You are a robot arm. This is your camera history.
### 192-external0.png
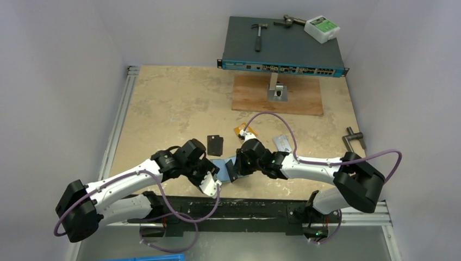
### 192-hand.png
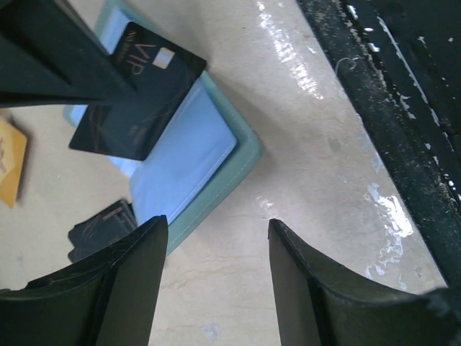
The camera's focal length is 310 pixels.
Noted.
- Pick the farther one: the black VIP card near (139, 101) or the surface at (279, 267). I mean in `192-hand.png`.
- the black VIP card near (139, 101)
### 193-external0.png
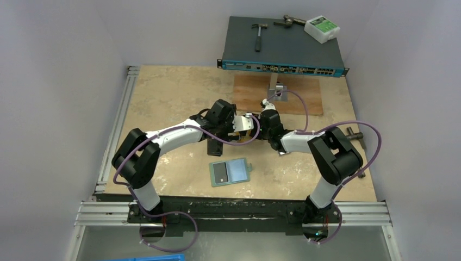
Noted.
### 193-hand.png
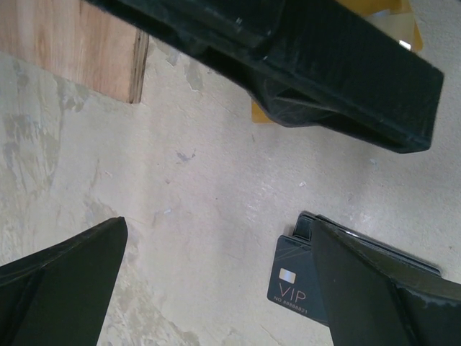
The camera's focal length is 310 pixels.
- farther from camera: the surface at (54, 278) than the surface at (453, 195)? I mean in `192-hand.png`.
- no
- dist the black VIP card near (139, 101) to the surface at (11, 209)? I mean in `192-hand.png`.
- It comes to 23.6cm.
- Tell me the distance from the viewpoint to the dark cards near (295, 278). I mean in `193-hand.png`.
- Maybe 20.9cm.
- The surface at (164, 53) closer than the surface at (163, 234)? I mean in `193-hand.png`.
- yes
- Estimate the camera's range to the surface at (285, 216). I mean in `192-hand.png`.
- Somewhere near 20.5cm.
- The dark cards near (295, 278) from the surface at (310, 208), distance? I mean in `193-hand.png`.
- Roughly 5.0cm in a straight line.
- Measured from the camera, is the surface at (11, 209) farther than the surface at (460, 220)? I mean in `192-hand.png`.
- yes
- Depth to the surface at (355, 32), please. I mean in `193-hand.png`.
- Maybe 6.7cm.
